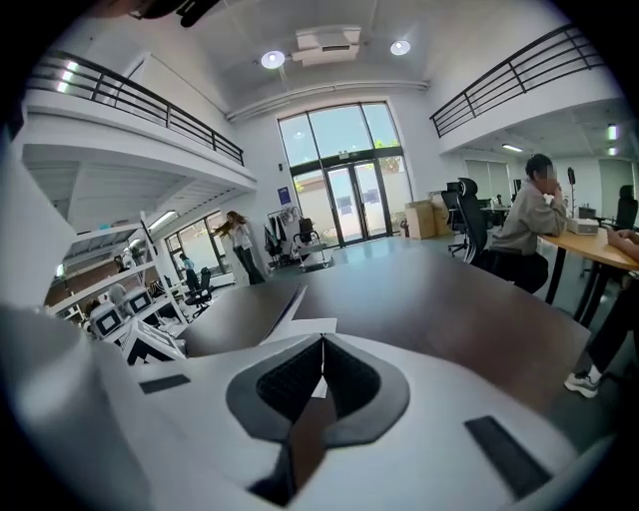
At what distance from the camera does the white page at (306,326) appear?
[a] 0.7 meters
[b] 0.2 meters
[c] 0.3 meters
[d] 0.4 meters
[d] 0.4 meters

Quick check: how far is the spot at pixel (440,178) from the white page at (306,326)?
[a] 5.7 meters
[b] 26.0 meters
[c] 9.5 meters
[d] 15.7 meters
[a] 5.7 meters

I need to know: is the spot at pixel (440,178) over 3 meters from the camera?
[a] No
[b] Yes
[b] Yes

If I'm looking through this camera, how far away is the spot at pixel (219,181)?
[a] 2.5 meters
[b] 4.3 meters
[a] 2.5 meters

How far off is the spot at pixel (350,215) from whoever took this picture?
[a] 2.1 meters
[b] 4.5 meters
[b] 4.5 meters

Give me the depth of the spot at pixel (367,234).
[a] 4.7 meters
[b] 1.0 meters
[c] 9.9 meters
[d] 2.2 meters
[a] 4.7 meters

